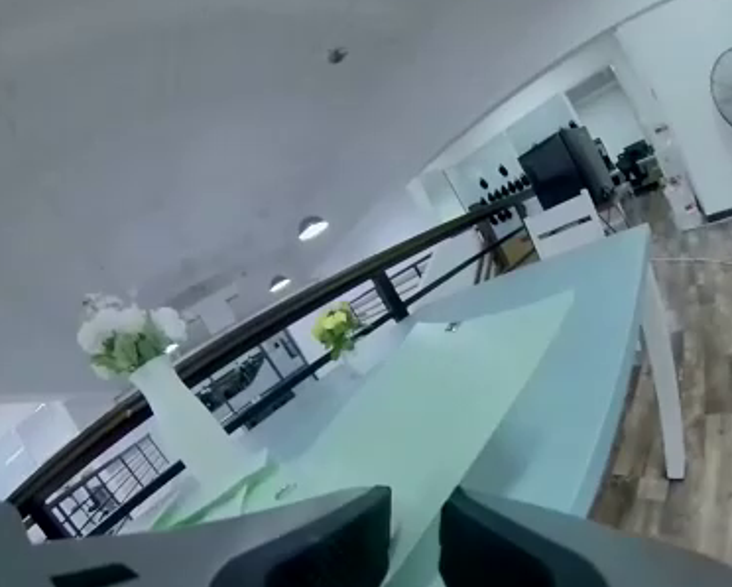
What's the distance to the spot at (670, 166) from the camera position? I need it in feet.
About 7.7ft.
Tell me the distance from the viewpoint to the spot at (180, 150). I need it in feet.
About 10.2ft.
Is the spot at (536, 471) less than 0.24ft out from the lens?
No.
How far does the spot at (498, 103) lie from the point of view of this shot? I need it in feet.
About 9.9ft.
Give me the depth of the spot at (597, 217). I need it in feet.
About 3.7ft.
